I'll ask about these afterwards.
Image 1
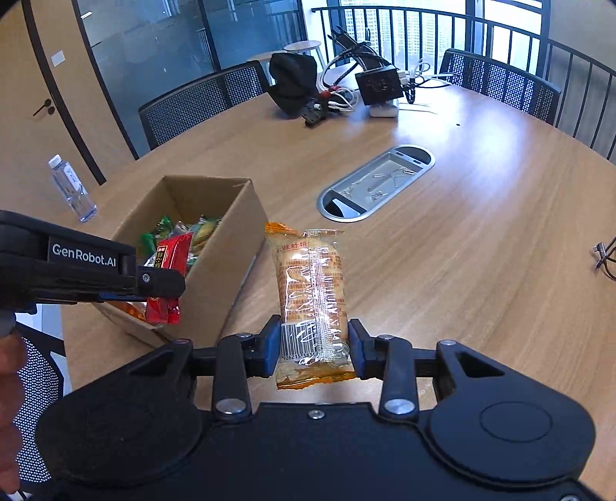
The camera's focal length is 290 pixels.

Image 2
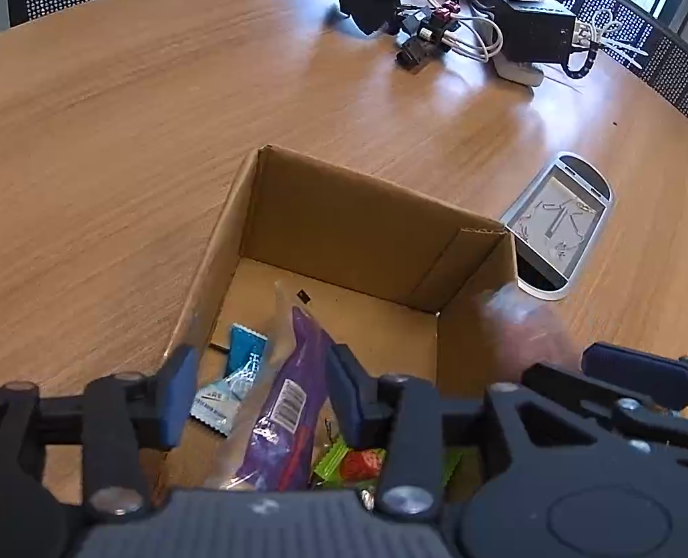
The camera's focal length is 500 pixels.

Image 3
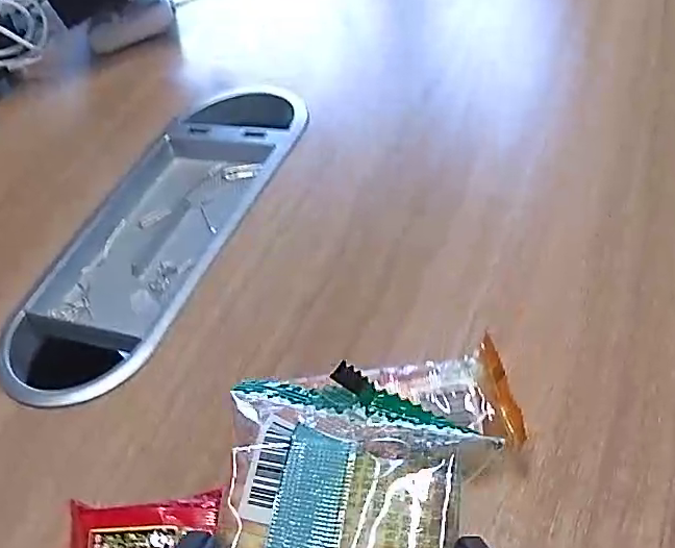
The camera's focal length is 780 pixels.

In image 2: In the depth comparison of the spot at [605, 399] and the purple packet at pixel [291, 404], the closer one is the spot at [605, 399].
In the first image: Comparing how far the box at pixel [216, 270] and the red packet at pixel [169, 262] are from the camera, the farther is the box.
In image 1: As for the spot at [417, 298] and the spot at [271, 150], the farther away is the spot at [271, 150].
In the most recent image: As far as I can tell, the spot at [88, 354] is 35 centimeters from the camera.
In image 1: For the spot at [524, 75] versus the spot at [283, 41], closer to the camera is the spot at [524, 75].
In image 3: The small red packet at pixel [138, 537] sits 25 centimeters from the camera.
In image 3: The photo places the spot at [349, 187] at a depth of 41 centimeters.
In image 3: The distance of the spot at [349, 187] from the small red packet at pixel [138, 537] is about 22 centimeters.
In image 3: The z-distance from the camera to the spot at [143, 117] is 50 centimeters.
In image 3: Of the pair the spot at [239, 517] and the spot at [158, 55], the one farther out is the spot at [158, 55].
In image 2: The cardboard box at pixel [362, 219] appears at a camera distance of 29 centimeters.
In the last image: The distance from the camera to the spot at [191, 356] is 34 centimeters.
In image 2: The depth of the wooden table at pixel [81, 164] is 35 centimeters.
